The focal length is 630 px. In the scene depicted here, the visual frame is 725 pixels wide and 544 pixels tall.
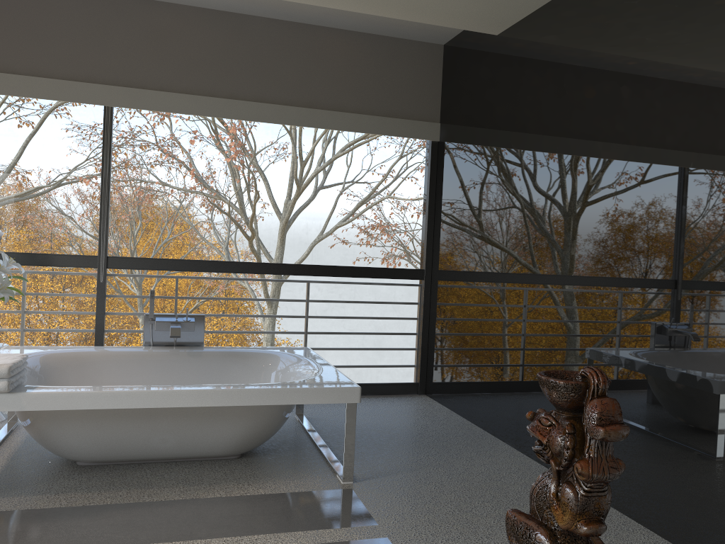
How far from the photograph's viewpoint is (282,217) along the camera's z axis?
18.0 m

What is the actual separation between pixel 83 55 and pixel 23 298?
4162 mm

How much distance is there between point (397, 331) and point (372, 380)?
0.64 metres

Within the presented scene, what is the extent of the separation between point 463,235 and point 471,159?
58 centimetres

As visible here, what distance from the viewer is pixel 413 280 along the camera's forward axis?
24.3ft

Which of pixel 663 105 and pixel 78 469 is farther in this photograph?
pixel 78 469

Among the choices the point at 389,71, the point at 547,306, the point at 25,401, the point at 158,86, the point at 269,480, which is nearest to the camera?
the point at 25,401

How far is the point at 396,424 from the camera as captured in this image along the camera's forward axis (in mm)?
4432

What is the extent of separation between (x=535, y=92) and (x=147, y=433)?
3013 millimetres

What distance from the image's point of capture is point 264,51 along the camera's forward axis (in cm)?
492

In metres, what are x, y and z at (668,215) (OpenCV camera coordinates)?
(1.38, -0.23, 2.84)

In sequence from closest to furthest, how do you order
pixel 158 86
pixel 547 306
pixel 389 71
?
1. pixel 547 306
2. pixel 158 86
3. pixel 389 71

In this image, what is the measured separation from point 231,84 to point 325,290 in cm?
271

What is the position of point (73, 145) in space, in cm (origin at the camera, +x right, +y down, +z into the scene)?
(-297, -123, 644)

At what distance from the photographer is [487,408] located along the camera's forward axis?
436 centimetres

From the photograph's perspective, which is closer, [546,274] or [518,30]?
[546,274]

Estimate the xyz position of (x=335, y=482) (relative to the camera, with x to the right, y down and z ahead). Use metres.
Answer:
(-0.14, 1.13, 3.27)

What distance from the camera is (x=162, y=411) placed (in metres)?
3.19

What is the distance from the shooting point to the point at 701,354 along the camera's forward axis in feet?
8.61

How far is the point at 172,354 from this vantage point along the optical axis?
13.4 feet

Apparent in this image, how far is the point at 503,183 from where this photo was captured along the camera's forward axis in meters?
4.28

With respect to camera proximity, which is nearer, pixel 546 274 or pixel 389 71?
pixel 546 274

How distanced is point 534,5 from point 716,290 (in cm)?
220
